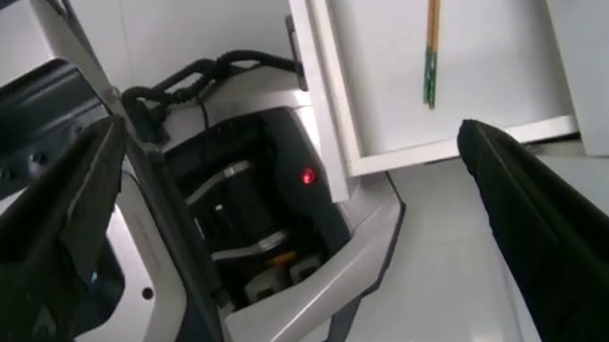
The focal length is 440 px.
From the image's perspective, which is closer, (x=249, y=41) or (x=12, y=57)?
(x=12, y=57)

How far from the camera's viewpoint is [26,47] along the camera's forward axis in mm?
256

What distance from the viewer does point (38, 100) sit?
0.882 feet

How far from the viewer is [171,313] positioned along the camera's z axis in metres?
0.260

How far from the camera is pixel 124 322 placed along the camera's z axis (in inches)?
9.81

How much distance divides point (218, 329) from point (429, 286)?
0.787 meters

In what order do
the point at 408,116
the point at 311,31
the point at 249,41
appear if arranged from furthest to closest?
the point at 249,41, the point at 408,116, the point at 311,31

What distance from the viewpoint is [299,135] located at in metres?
0.786

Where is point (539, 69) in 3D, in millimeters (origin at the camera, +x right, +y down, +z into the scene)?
(289, -127, 562)

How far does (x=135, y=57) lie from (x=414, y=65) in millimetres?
818

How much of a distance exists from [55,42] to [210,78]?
1.936ft

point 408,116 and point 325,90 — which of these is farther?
point 408,116

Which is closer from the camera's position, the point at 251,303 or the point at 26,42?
the point at 26,42

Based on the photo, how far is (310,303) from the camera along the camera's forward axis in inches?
32.06

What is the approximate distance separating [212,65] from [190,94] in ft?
0.252

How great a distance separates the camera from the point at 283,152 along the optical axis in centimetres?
82.3

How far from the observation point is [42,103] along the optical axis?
272 mm

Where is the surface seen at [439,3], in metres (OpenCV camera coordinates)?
(0.177, -0.221, 0.580)

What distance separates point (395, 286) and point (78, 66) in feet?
2.898

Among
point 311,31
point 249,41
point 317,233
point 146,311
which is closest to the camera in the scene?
point 146,311

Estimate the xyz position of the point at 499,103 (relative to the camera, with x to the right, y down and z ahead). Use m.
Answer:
(0.244, -0.087, 0.573)

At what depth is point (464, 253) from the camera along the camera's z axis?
0.975 meters

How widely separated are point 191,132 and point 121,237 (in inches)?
23.80
